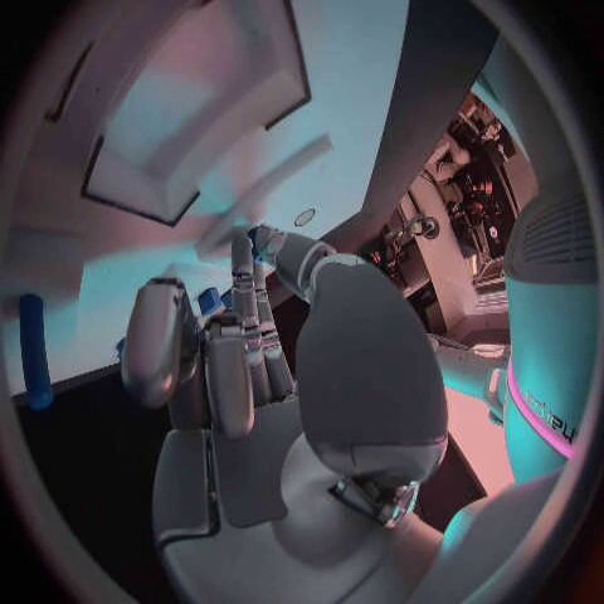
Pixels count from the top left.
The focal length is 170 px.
Question: The surface at (220, 246) — depth? Measure in cm. Answer in JSON.
Answer: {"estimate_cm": 12.1}

Question: Which of the surface at (281, 208) and the surface at (246, 189) is at the front, depth-wise? Answer in JSON.
Answer: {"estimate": "surface at (246, 189)"}

Question: Which is nearer in depth, the surface at (274, 152) or the surface at (340, 166)? Answer in JSON.
Answer: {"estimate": "surface at (274, 152)"}

Question: Does the surface at (341, 122) fall at a range of less than 20 centimeters from the camera? Answer in JSON.
Answer: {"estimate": true}

Question: Report the point-to-point distance between the surface at (220, 246) and the surface at (274, 152). Measure in cm. Answer in JSON.
Answer: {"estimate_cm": 7.1}

Question: I want to know how far the surface at (315, 200) is from the camera. Measure in cm. Answer in JSON.
Answer: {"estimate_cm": 13.9}

